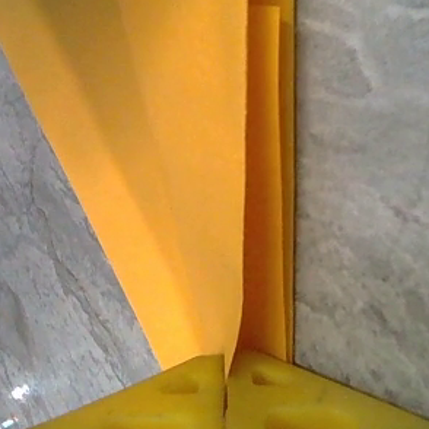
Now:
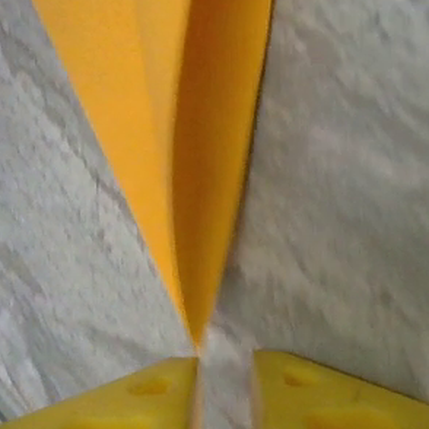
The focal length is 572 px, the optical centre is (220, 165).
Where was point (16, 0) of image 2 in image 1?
[67, 240]
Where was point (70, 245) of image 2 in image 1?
out of view
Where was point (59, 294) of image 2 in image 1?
out of view
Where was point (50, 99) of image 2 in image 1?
[95, 327]
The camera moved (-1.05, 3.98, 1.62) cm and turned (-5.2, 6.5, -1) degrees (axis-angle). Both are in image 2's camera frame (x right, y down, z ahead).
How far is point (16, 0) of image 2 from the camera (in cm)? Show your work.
Match in image 1: (67, 240)
Lens distortion: small
Corrected for the turn = (67, 240) rotated by (5.2, -6.5, 1) degrees = (-4, 186)
Shift in y = 186 − 0 = 186 px
Pixels from centre = 186 − 165 = 21 px
Depth = (focal length × move down − pixels from centre × move ahead) ÷ shift = (572 × 3.98 − 21 × 1.62) ÷ 186 = (2276.56 − 34.02) ÷ 186 = 2242.54 ÷ 186 = 12.1 cm
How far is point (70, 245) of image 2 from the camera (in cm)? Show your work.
Match in image 1: out of view, so can't triangulate
Depth by eye ≈ 12.9 cm
